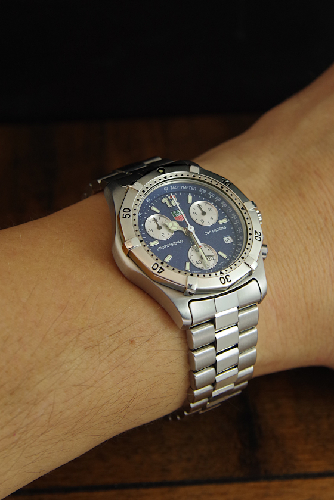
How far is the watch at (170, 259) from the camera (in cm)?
30.7
